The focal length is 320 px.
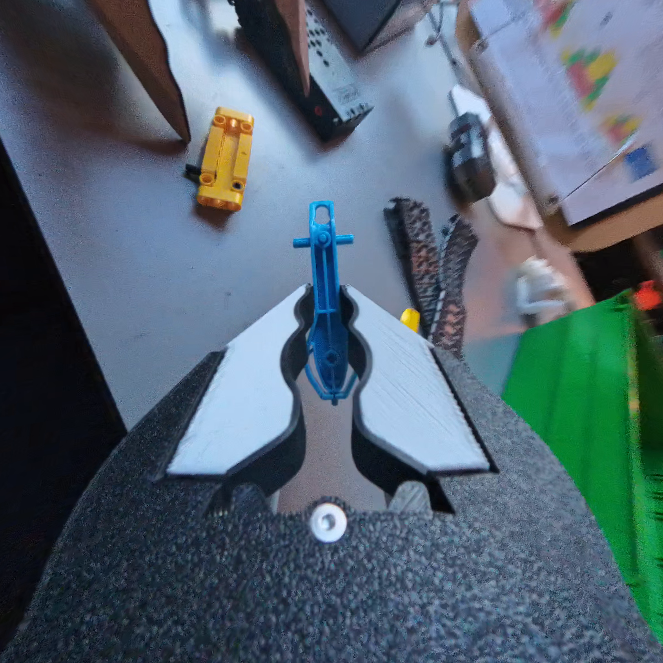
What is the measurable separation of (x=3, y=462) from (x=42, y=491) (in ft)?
0.082

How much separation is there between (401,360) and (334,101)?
230 mm

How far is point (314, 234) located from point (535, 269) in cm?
38.6

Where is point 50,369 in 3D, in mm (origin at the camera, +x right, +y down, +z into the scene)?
(-171, 22, 193)

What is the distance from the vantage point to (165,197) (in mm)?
164

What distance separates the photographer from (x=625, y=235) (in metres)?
0.353

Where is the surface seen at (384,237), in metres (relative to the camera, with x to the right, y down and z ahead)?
(0.045, -0.081, 0.265)

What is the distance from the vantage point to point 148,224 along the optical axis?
0.155 metres

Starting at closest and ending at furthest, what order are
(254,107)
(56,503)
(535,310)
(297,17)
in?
(297,17), (56,503), (254,107), (535,310)

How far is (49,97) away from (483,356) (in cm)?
35.1

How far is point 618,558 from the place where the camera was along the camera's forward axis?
0.154 metres

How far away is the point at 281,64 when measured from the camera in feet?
0.752

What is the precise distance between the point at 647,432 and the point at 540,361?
0.625 ft

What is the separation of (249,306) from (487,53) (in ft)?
1.323

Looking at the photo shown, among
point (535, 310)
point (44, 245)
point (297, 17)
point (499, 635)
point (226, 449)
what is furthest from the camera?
point (535, 310)

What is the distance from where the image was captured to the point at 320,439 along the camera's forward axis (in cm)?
18.1

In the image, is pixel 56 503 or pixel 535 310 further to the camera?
pixel 535 310

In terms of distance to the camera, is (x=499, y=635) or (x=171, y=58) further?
(x=171, y=58)

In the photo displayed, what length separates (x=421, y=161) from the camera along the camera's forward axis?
0.338 meters

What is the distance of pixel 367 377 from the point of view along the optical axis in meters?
0.090

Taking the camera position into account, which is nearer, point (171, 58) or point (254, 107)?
point (171, 58)

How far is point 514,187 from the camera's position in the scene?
476mm

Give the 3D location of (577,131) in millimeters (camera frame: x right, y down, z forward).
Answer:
(273, -223, 341)
